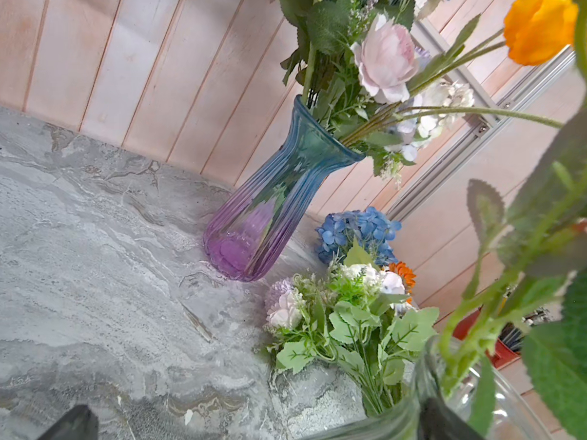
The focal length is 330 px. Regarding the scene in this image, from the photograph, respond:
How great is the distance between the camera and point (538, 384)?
0.368ft

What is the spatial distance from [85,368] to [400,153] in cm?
34.9

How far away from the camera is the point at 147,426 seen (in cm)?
24.8

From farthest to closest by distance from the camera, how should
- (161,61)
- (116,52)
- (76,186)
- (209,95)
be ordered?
1. (209,95)
2. (161,61)
3. (116,52)
4. (76,186)

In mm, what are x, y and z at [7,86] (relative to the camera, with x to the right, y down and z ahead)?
(-370, -163, 388)

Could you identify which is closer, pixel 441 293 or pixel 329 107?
pixel 329 107

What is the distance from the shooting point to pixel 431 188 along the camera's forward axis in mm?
847

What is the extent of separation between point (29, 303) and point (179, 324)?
134 mm

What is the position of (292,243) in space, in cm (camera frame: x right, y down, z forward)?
(-0.5, 4.1, 59.9)

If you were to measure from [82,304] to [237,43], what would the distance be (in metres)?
0.394

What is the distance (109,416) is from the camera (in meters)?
0.235

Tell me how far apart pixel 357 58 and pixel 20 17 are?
1.292 feet

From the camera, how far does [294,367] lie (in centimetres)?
37.1

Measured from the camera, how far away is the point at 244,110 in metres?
0.555

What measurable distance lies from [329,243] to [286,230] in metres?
0.187

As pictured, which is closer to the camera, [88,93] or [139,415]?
[139,415]

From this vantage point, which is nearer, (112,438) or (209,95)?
(112,438)

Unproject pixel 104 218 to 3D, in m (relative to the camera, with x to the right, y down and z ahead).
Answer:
(-0.222, -0.002, 0.360)

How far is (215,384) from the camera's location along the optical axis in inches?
12.24

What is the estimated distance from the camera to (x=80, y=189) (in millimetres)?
365

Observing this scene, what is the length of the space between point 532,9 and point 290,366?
1.103 feet

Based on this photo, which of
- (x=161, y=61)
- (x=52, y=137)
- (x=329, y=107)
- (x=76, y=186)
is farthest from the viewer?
(x=161, y=61)

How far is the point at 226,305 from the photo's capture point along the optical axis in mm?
393
